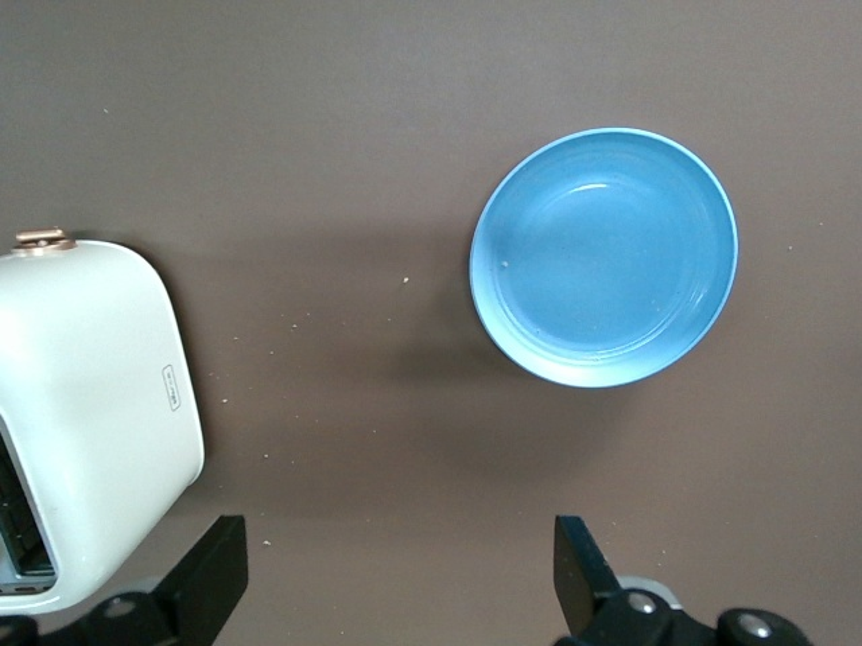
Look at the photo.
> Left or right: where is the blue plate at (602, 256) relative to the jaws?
Right.
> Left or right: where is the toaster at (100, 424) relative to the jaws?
Left.
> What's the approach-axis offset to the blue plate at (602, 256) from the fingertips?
About 25.4cm.
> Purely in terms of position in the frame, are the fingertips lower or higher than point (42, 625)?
Higher.
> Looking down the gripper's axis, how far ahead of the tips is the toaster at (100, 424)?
About 16.8cm.
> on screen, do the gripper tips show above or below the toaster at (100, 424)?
Below.
